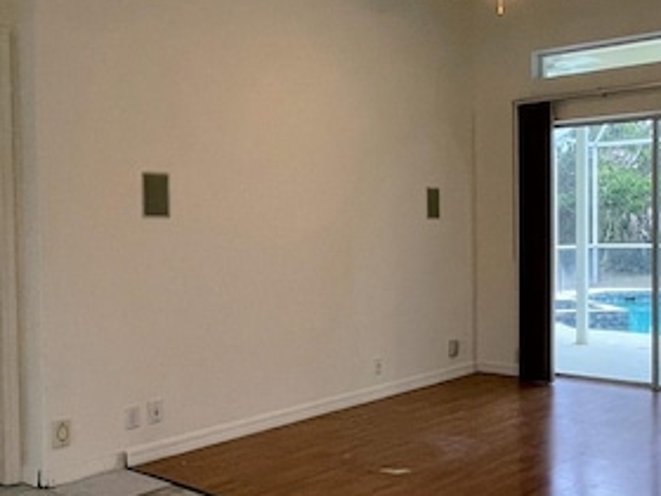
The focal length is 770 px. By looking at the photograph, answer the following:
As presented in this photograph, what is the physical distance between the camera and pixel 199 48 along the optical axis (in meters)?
4.78

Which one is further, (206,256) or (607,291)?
(607,291)

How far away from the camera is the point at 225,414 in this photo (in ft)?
16.2

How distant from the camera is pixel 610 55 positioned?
6.18 meters

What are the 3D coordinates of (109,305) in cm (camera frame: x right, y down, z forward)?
(-120, 32, 434)

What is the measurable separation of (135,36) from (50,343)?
175cm

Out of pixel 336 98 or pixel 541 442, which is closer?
pixel 541 442

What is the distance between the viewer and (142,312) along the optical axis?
450 cm

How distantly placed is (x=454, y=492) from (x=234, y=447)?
1.52 m

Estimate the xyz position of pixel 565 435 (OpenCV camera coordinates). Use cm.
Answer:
(149, 119, 477)

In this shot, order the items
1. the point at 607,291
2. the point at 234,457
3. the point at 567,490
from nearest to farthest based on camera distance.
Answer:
the point at 567,490 < the point at 234,457 < the point at 607,291

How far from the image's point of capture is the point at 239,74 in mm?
5007

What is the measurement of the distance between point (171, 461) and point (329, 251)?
1.88 metres

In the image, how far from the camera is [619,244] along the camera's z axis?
6.28 meters

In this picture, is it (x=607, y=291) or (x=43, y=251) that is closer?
(x=43, y=251)

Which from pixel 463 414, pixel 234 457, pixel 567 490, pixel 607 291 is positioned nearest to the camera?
pixel 567 490

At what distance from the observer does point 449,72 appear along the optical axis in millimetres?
6696

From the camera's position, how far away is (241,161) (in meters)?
5.02

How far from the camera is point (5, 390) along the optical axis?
4165 millimetres

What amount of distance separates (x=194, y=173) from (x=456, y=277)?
2.91m

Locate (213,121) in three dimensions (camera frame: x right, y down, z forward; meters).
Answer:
(-0.71, -0.78, 4.86)

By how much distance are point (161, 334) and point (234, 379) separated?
25.6 inches

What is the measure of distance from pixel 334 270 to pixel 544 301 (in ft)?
6.55
